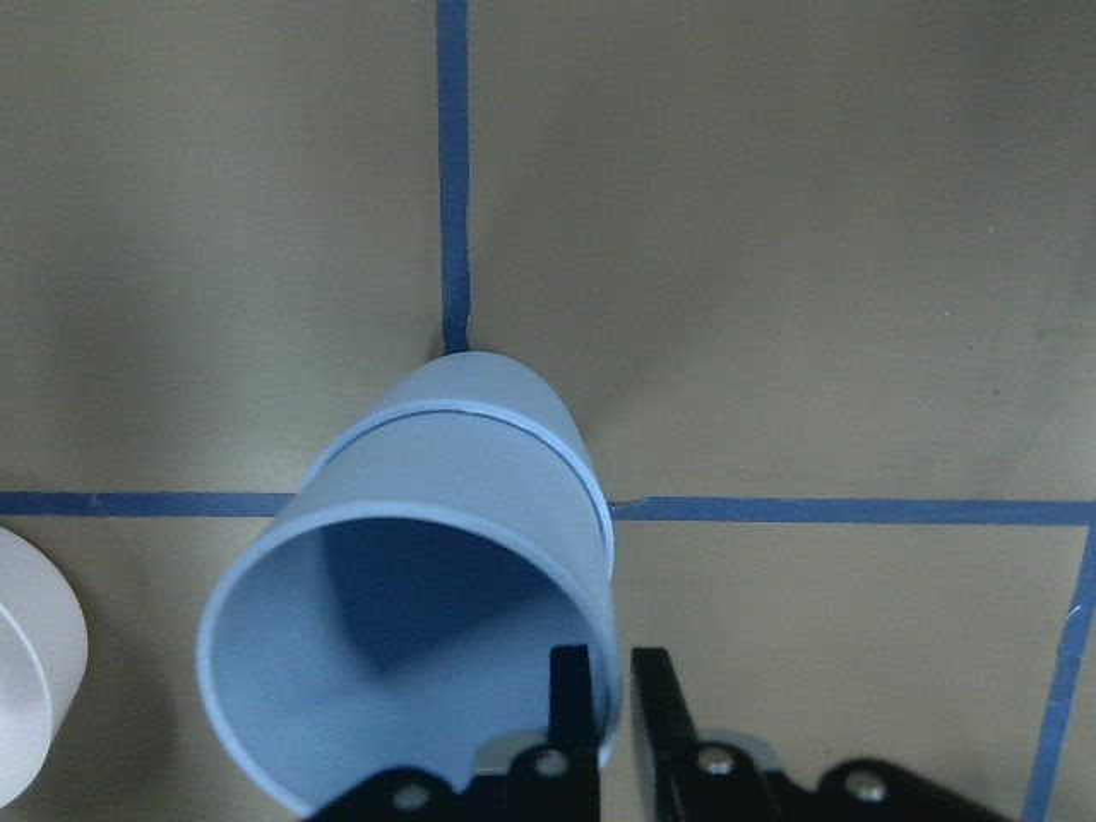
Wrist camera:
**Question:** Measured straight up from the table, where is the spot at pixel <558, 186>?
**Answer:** approx. 0.0 centimetres

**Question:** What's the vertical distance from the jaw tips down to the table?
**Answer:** approx. 14.0 centimetres

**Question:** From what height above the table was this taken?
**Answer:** approx. 27.8 centimetres

